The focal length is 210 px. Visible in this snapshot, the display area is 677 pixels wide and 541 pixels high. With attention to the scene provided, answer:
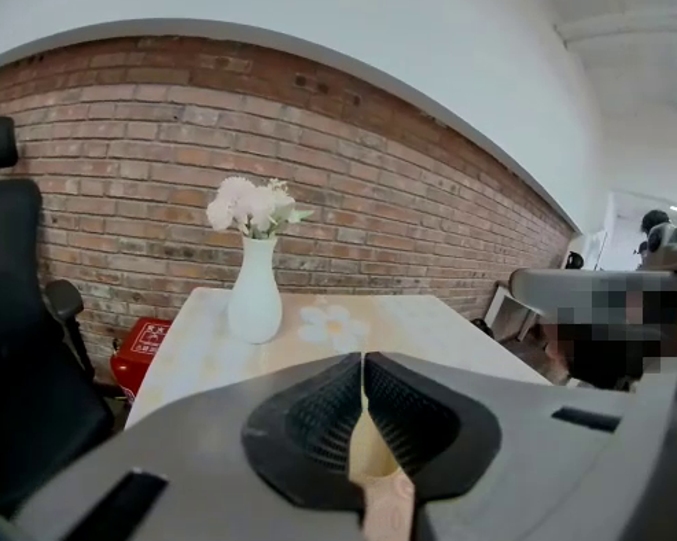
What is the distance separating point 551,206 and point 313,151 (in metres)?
2.049

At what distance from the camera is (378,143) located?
64.8 cm

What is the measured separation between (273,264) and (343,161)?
0.425 m

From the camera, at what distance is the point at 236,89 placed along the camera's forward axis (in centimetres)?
46.0

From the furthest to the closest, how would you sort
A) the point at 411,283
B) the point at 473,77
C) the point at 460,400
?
the point at 411,283
the point at 473,77
the point at 460,400

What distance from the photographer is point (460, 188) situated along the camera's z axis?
834mm

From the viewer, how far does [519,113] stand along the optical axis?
604mm

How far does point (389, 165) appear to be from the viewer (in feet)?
2.273

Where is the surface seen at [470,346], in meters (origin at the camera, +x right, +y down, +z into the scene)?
(0.349, 0.214, 0.482)

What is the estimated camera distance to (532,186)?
91.3 cm

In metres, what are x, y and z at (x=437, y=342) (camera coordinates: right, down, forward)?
(0.252, 0.192, 0.491)

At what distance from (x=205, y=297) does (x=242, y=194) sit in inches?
13.00

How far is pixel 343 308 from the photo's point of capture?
0.586 meters

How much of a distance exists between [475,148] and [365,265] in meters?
0.788

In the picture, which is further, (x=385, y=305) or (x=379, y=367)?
(x=385, y=305)

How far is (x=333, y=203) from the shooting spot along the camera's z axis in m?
0.692

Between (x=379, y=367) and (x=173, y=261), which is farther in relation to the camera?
(x=173, y=261)

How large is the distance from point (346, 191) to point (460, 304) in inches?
39.58

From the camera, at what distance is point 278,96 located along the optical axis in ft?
1.646

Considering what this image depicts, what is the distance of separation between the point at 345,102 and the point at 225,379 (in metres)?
0.796

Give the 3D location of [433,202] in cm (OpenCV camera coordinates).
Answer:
(41.0, -29.5, 81.4)

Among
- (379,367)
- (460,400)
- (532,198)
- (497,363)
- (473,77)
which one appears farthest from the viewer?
(532,198)

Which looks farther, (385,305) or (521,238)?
(521,238)
